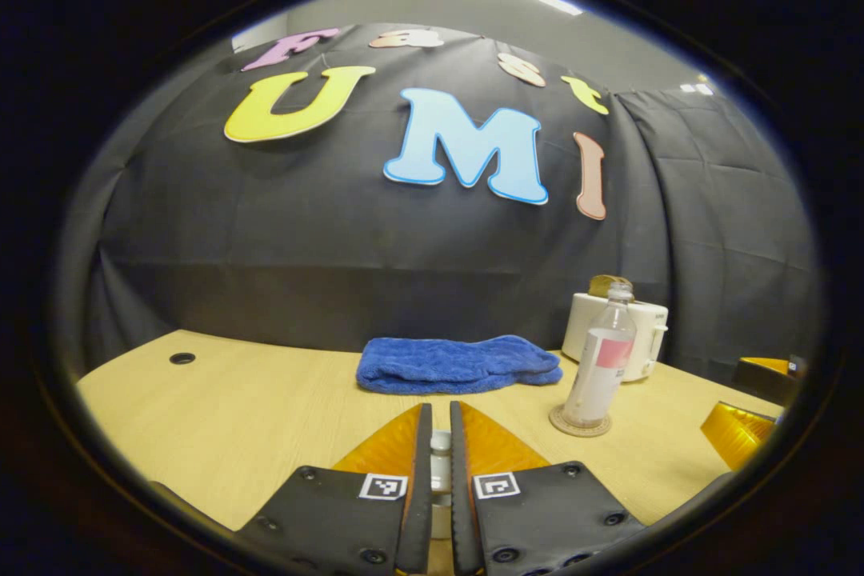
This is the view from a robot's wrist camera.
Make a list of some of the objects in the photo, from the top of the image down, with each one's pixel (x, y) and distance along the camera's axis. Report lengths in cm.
1. blue letter M: [434, 114]; 44.4 cm
2. brown letter I: [589, 202]; 56.7 cm
3. clear plastic bottle: [610, 335]; 22.8 cm
4. blue towel: [387, 365]; 35.3 cm

